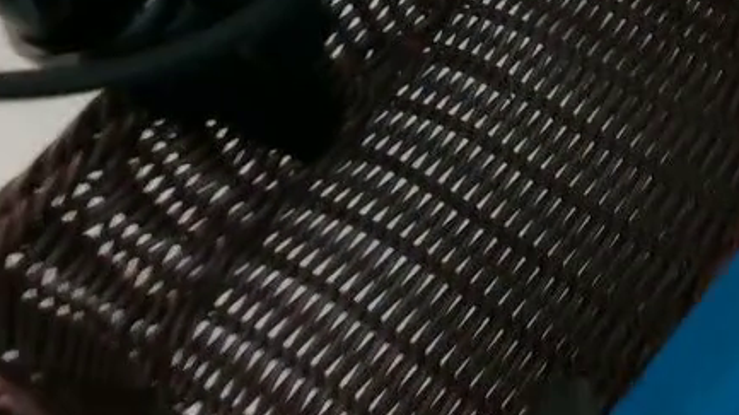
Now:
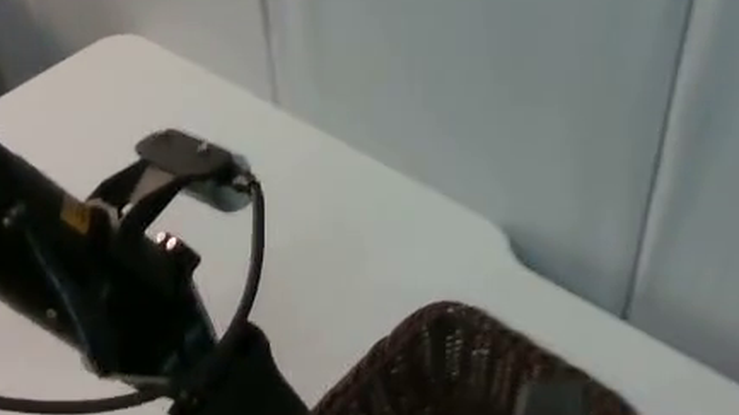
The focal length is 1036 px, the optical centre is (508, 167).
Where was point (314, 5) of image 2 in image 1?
out of view
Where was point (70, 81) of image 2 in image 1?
out of view
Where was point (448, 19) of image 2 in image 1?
out of view
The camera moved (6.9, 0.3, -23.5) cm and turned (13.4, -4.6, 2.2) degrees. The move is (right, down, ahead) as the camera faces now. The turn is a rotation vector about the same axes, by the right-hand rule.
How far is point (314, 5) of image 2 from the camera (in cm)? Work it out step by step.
Match in image 1: out of view, so can't triangulate
Depth ≈ 92.8 cm
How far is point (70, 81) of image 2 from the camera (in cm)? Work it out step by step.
Match in image 1: out of view, so can't triangulate
Depth ≈ 108.9 cm
